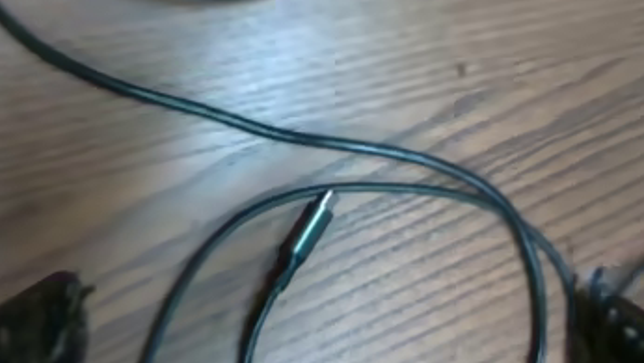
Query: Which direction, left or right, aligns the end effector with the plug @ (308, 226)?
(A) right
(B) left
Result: B
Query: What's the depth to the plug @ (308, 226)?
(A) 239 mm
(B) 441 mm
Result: A
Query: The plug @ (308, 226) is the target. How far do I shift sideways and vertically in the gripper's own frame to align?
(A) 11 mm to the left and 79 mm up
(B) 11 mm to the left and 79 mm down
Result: B
